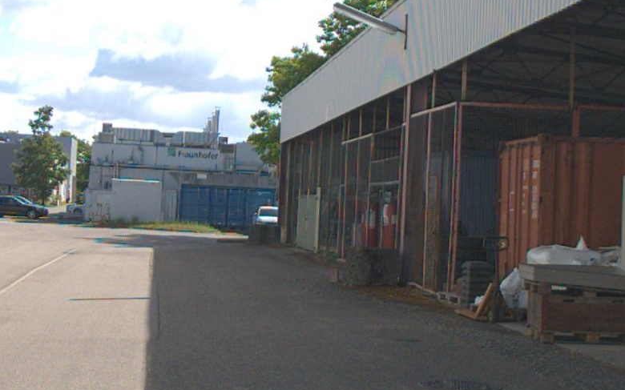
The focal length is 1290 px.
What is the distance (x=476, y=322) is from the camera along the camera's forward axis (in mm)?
17921

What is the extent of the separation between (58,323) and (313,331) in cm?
326

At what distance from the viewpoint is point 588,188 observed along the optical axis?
19957 millimetres

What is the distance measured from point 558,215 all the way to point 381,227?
10.7 m

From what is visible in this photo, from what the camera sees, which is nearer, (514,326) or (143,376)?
(143,376)

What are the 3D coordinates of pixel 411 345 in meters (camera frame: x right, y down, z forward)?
(1.09, 1.60, 14.59)

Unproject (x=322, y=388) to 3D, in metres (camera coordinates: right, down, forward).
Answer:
(0.08, 1.54, 10.84)

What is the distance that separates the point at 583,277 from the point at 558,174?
13.9 feet

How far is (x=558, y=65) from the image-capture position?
3403 cm

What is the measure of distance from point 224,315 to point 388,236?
1424 centimetres

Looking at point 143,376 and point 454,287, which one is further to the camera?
point 454,287

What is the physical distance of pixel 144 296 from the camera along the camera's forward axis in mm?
21144

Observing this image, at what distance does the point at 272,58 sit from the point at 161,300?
4341cm

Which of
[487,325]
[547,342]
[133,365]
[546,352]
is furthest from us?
[487,325]

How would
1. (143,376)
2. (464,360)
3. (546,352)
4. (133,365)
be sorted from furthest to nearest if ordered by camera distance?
(546,352)
(464,360)
(133,365)
(143,376)

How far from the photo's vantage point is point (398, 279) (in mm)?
25758

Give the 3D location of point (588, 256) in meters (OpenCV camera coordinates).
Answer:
(3.85, 0.83, 18.76)

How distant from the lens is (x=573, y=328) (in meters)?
15.7

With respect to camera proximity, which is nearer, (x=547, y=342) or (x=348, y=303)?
(x=547, y=342)

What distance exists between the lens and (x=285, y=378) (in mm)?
11364

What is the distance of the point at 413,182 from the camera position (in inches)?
1015

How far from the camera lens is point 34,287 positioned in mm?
22857

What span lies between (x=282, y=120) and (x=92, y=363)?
39990mm
